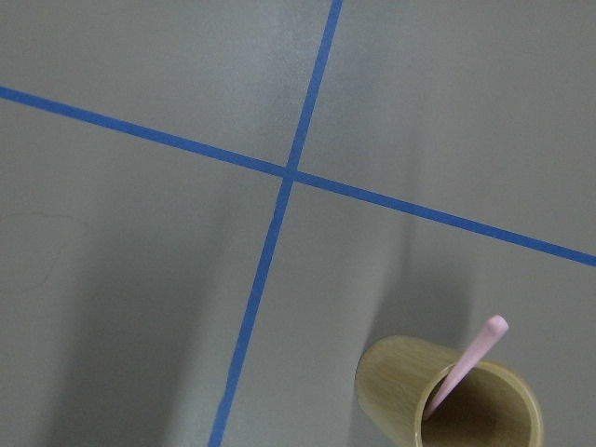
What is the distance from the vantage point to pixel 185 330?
0.364 m

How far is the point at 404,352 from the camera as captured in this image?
31.8cm

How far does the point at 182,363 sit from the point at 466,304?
0.256m

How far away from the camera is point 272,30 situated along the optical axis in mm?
412

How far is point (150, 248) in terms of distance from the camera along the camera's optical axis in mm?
369

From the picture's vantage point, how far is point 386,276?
391 millimetres

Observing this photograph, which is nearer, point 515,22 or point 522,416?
point 522,416

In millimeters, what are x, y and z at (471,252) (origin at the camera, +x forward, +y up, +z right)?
(404, -29, 162)

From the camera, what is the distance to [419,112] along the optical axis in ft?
1.372

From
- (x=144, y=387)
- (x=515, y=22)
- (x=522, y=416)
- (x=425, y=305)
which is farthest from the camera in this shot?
(x=515, y=22)

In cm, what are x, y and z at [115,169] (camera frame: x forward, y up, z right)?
(37.5, 4.5, -16.0)

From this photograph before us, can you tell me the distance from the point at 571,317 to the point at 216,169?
359 millimetres

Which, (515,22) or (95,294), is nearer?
(95,294)

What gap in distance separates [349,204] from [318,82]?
4.76 inches

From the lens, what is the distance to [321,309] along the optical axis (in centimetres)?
38.0

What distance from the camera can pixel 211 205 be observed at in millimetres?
381

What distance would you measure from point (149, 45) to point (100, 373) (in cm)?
29.1

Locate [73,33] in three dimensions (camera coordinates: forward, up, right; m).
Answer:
(0.388, 0.170, -0.204)

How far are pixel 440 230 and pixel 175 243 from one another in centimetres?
24.1

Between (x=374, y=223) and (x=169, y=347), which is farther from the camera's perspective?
(x=374, y=223)

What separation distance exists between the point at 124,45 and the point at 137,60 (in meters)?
0.019

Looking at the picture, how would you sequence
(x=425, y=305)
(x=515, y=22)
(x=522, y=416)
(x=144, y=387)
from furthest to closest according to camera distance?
1. (x=515, y=22)
2. (x=425, y=305)
3. (x=144, y=387)
4. (x=522, y=416)

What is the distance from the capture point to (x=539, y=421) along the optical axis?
261mm
